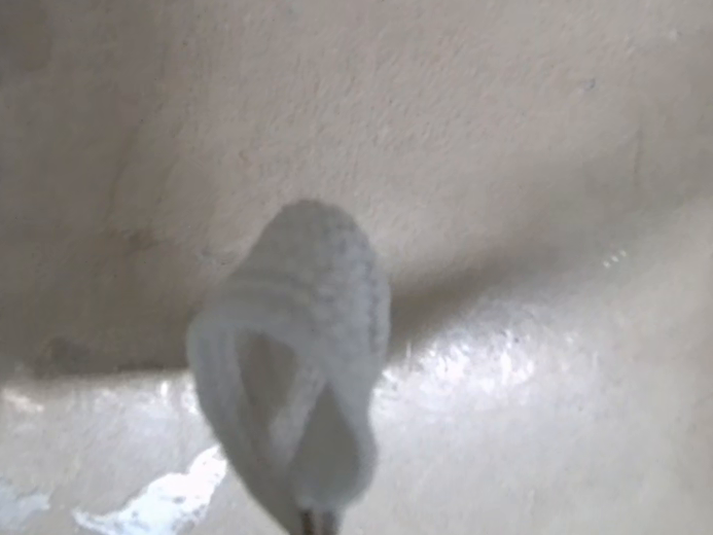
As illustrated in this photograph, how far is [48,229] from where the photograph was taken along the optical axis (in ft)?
0.341

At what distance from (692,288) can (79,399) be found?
0.388 feet

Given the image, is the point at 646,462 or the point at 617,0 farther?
the point at 646,462

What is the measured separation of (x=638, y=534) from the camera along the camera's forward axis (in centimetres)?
16.5

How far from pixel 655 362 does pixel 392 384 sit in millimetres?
57

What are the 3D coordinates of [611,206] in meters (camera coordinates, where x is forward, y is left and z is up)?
(0.132, -0.047, 0.011)

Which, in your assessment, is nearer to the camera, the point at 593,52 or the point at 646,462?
the point at 593,52

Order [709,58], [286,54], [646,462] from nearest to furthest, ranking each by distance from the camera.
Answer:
[286,54] < [709,58] < [646,462]

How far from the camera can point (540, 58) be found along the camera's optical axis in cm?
11.7

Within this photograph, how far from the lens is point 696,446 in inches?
6.31

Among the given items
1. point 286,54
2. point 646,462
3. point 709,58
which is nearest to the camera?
point 286,54

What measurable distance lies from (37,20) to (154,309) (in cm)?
4.6

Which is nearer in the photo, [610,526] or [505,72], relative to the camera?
[505,72]

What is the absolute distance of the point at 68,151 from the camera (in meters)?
0.101

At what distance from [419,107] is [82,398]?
0.072 metres

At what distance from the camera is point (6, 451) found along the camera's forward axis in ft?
0.378

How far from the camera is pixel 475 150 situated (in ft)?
0.392

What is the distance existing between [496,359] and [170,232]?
6.6 centimetres

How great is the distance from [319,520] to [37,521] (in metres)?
0.058

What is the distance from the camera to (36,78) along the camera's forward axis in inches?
3.76

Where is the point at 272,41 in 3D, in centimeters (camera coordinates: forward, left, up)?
(10.3, 1.4, 3.3)

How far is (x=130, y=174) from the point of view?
0.342ft

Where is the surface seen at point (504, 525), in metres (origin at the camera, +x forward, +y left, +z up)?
(0.153, -0.030, -0.050)
